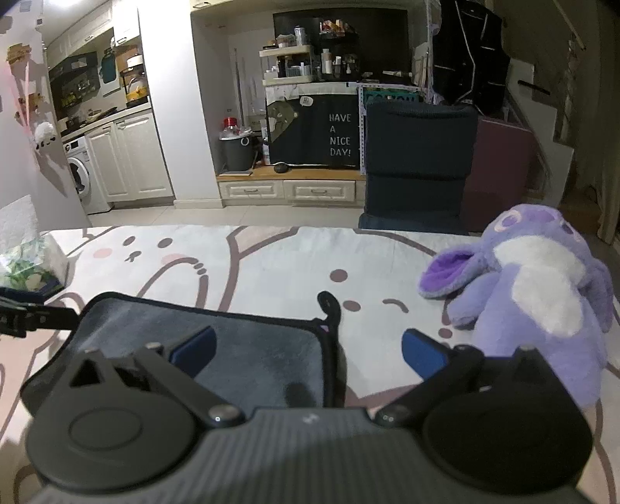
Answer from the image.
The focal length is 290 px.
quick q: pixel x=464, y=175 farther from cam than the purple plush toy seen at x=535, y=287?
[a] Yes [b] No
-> a
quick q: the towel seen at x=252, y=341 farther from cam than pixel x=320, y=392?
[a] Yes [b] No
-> a
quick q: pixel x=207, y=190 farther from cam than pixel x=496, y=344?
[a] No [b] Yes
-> b
